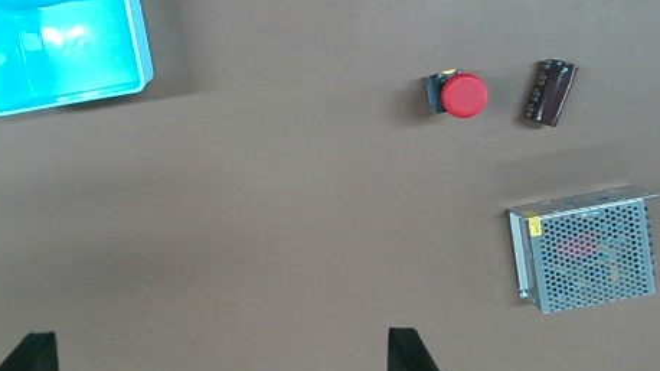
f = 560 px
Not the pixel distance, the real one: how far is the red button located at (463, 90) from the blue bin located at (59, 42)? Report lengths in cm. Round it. 39 centimetres.
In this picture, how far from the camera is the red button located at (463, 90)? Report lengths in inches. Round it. 19 inches.
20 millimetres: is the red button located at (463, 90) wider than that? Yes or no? Yes.
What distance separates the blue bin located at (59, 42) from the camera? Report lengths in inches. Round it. 22 inches.
